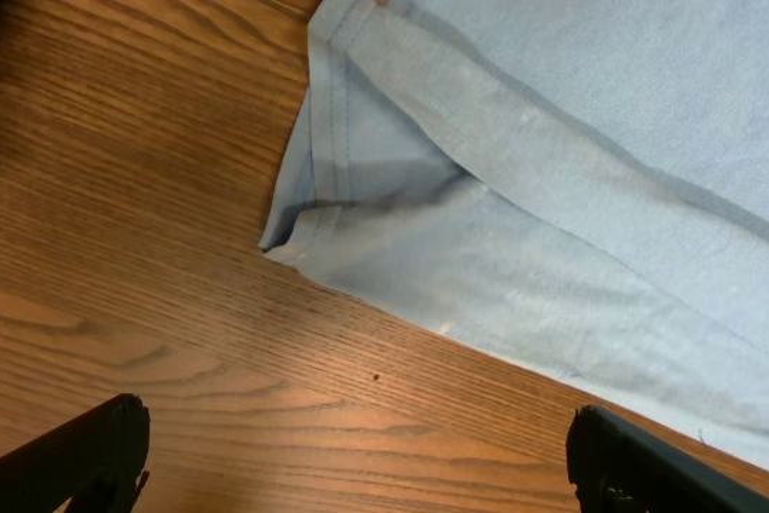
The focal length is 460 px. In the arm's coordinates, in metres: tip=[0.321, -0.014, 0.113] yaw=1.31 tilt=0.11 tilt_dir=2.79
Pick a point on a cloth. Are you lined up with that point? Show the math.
Cloth: at (546, 185)
Where the gripper would land: (357, 242)
Error right in the picture ≈ 0.080 m
Error up in the picture ≈ 0.027 m
Picture right, in the arm's axes = (cos(yaw), sin(yaw)) = (cos(1.31), sin(1.31)) = (0.258, 0.966)
Picture up, in the arm's axes = (-sin(yaw), cos(yaw)) = (-0.966, 0.258)
Move = error right × picture right + error up × picture up = 0.080 × (0.258, 0.966) + 0.027 × (-0.966, 0.258) = (-0.005, 0.084) m
Target = tip + move = (0.321, -0.014) + (-0.005, 0.084) = (0.316, 0.070) m
Distance to move = √((-0.005)² + 0.084²) = 0.084 m
Lined up (within 0.02 m)? 0.084 ≥ 0.02, so no
